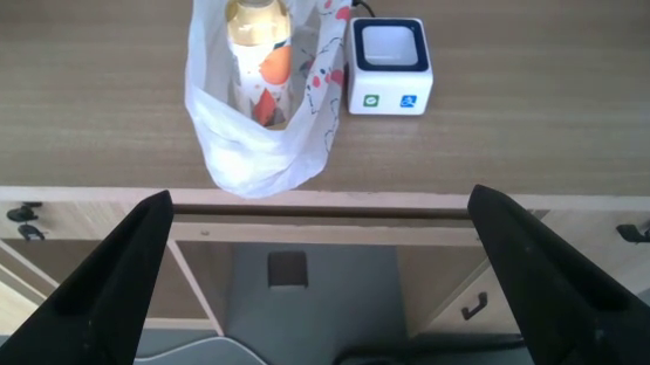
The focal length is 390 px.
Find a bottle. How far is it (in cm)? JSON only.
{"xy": [258, 19], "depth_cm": 34.9}
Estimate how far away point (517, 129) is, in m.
0.480
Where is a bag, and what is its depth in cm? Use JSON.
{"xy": [261, 159], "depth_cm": 34.6}
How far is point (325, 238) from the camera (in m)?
0.541
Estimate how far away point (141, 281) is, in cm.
10.3
